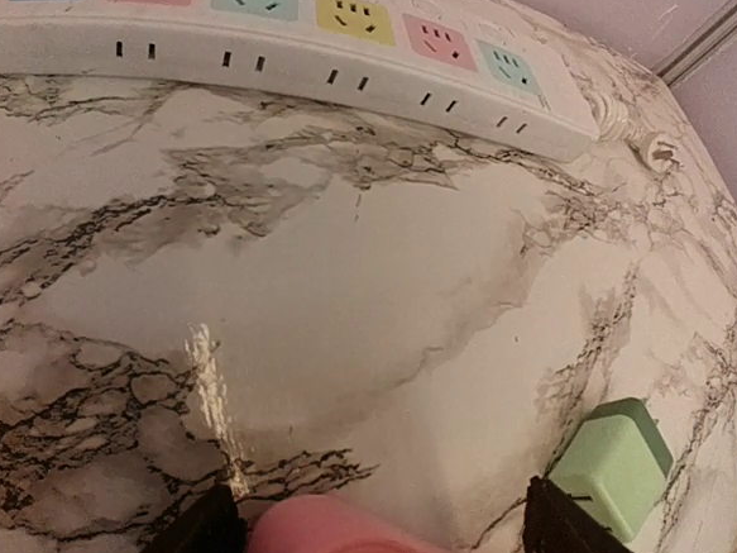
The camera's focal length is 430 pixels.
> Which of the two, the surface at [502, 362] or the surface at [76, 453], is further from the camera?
The surface at [502, 362] is deeper.
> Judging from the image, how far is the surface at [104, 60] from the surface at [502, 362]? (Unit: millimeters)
I'd say 191 millimetres.
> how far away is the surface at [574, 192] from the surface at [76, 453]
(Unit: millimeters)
It comes to 254 millimetres.
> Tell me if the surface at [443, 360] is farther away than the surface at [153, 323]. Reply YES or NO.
YES
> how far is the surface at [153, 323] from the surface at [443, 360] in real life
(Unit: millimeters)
Close to 94 millimetres.
